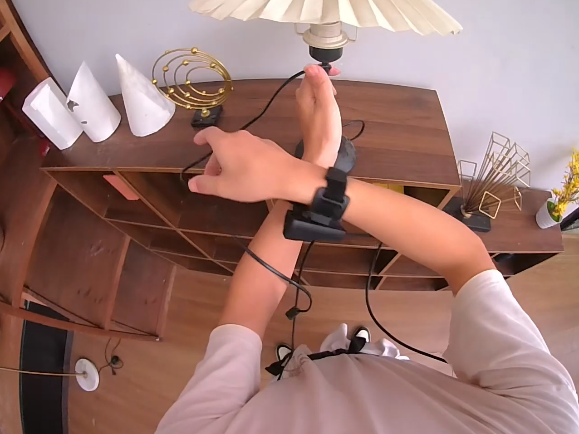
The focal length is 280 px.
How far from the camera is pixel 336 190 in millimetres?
273

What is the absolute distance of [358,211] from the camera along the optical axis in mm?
281

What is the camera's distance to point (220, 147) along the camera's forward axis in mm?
305

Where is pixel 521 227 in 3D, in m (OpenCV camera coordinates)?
(0.903, 0.056, 0.812)

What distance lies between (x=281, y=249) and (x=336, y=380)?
19.9 cm

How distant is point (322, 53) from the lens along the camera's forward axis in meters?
0.314

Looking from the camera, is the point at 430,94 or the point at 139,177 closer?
the point at 430,94

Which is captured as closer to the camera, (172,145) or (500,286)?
(500,286)

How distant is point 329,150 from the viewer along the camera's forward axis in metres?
0.355

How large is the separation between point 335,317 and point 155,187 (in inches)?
54.05

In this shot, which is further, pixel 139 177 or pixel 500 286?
pixel 139 177

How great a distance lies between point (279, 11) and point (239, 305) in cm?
33.9

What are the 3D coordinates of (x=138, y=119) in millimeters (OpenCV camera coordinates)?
(-367, -230, 574)

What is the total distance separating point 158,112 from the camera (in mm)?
592

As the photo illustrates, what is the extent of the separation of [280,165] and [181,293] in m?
1.662

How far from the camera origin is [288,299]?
5.688 ft

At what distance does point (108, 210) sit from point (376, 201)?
1.283 m

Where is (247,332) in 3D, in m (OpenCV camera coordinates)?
(-0.053, 0.144, 0.324)

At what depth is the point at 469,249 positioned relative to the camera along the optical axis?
0.274 metres

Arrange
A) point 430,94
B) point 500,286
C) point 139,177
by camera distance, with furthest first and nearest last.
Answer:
point 139,177
point 430,94
point 500,286

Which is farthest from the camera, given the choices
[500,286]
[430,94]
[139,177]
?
[139,177]

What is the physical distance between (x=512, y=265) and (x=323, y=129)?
5.013 ft

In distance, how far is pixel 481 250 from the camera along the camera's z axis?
0.905 feet
